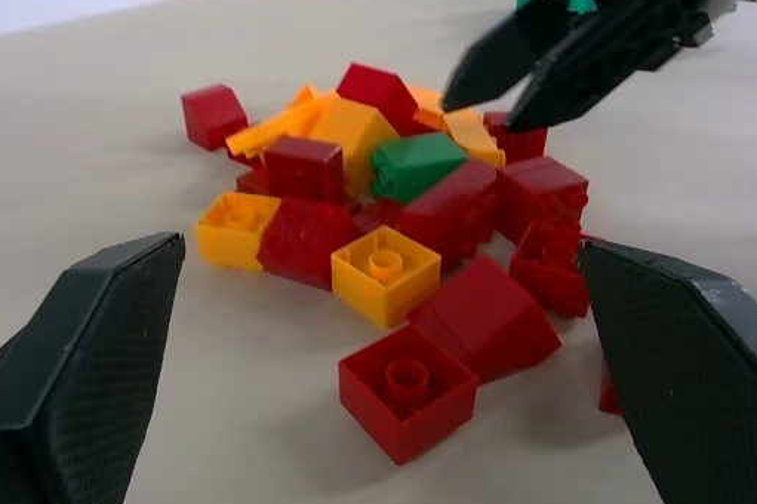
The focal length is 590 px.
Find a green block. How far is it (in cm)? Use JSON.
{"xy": [411, 165], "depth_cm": 27.4}
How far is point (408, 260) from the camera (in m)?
0.234
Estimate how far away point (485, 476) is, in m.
0.178
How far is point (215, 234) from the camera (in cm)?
25.9
